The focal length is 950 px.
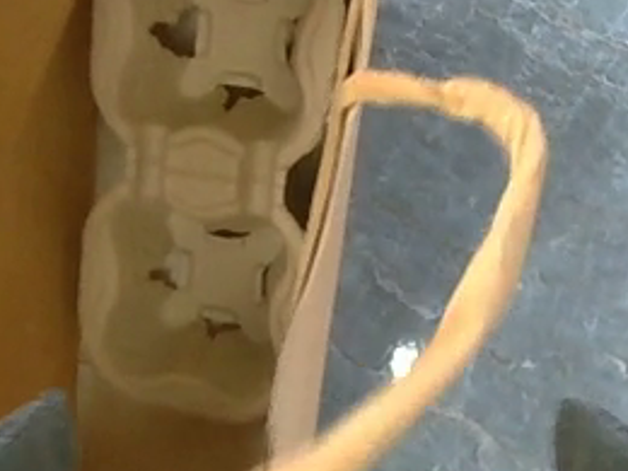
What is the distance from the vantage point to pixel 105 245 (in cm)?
41.6

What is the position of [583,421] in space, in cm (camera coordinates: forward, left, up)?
(13.7, -4.0, -2.7)

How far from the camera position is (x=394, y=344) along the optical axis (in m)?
0.451

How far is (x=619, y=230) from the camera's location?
1.459 ft

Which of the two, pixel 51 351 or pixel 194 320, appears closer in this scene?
pixel 51 351

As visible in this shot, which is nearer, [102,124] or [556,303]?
[102,124]

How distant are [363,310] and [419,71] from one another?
0.380 feet

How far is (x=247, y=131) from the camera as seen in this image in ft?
1.304

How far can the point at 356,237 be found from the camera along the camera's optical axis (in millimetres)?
452

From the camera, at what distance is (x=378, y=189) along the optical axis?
1.479 feet

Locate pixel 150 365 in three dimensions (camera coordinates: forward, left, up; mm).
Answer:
(427, 74, -59)

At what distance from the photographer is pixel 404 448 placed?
451 mm

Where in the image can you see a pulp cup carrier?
(208, 146)

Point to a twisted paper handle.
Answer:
[481, 300]

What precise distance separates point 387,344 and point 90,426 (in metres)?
0.145

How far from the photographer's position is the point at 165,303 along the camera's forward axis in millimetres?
432

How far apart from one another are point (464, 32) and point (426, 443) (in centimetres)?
19.6

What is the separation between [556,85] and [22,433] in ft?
1.200
